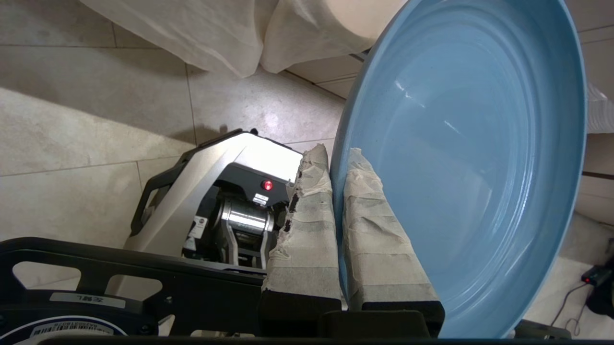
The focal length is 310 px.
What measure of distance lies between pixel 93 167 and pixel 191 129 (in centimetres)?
29.1

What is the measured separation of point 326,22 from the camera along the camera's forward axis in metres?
0.626

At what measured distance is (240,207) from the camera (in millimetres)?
887

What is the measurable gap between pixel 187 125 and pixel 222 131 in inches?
4.29

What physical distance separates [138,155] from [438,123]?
955 mm

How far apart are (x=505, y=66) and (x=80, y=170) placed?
3.379 ft

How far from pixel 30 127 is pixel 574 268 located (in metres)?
3.079

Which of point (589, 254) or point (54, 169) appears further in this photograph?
point (589, 254)

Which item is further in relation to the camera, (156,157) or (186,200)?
(156,157)

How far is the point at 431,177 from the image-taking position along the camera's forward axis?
0.576 ft

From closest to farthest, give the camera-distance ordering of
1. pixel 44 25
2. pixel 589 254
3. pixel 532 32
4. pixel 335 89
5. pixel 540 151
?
pixel 532 32 → pixel 540 151 → pixel 44 25 → pixel 335 89 → pixel 589 254

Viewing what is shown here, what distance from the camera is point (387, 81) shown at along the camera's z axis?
150mm

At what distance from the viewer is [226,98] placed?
3.301 ft

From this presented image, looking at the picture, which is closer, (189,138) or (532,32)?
(532,32)

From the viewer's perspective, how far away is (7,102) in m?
0.778

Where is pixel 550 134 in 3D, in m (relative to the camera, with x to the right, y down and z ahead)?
(0.151, -0.026, 0.193)

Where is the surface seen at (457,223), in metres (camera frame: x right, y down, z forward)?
(0.090, 0.028, 0.186)

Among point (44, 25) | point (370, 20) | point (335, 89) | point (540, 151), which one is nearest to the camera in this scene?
point (540, 151)

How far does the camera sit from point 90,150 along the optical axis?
0.875m

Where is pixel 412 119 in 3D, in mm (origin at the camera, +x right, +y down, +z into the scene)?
(55, -30, 164)

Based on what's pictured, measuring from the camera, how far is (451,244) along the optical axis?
186 mm

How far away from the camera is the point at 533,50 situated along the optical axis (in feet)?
0.569

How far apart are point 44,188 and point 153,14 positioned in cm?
61.1
